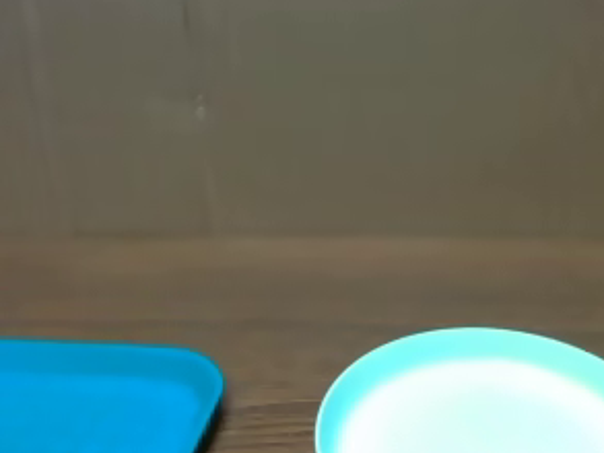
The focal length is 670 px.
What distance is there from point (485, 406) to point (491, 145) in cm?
29.6

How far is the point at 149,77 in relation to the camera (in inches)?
24.74

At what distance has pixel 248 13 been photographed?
0.594 meters

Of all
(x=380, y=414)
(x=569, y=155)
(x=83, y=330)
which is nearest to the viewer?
(x=380, y=414)

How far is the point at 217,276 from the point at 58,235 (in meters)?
0.199

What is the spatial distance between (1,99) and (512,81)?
0.467 meters

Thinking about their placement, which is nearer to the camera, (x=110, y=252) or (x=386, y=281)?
(x=386, y=281)

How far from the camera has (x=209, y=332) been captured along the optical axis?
1.632ft

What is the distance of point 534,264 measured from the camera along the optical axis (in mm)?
566

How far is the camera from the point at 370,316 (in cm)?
50.4

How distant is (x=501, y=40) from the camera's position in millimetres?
566

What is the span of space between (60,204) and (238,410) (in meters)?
0.368

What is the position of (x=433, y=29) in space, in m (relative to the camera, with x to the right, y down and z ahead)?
(0.115, -0.169, 0.573)

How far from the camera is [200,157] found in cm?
64.9

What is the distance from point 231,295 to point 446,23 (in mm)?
292

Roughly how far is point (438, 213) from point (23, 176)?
40.2 centimetres

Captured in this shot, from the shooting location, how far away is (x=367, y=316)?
1.655 feet

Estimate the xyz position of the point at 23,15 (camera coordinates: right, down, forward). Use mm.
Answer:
(-241, -184, 626)

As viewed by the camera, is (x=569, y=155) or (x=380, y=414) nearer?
(x=380, y=414)

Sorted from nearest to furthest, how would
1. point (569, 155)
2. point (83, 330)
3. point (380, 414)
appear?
point (380, 414) < point (83, 330) < point (569, 155)

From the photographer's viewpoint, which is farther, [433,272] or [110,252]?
[110,252]

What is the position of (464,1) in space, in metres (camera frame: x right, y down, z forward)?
(0.138, -0.190, 0.560)

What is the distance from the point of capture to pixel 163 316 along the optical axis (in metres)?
0.525
